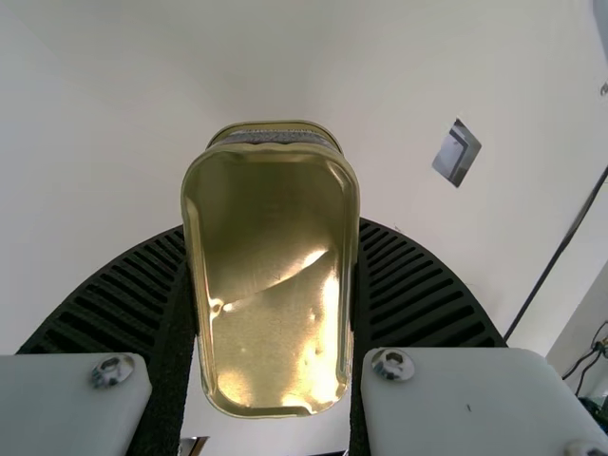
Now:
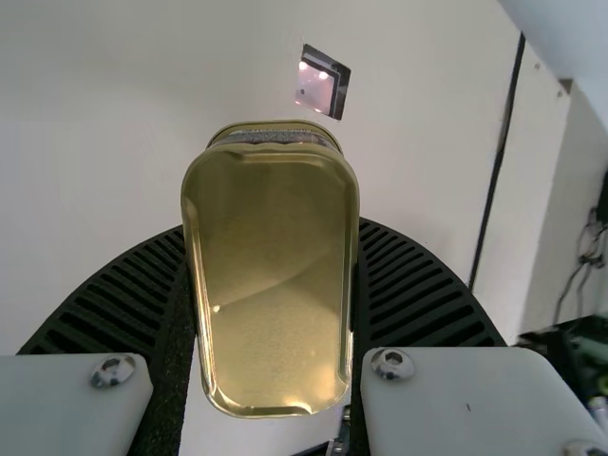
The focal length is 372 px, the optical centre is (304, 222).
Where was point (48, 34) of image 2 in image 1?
[284, 79]
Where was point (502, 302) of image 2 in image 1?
hidden
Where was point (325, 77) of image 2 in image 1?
[457, 145]
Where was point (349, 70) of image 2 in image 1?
[480, 145]
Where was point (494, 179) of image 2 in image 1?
[553, 258]
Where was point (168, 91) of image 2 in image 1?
[345, 138]
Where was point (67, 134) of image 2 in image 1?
hidden
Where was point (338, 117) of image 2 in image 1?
[457, 183]
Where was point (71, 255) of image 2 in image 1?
hidden
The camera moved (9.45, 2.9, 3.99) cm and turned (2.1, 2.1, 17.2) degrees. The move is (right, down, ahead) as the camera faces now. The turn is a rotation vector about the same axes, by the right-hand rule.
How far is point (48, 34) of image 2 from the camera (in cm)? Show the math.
Same point in image 1: (284, 79)
Lens distortion: small
Without the rotation = (284, 79) rotated by (-2.1, -2.1, -17.2) degrees = (232, 108)
Parallax in x = 232 - 48 = 184 px
Pixels from centre = 232 - 304 = -72 px
Depth = (focal length * move right - pixels from centre * move ahead) / parallax = (372 * 9.45 - (-72) * 3.99) / 184 = (3515.4 - (-287.28)) / 184 = 3802.68 / 184 = 20.7 cm
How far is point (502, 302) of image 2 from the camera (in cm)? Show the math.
Same point in image 1: hidden, so can't triangulate
Estimated depth ≈ 72.3 cm
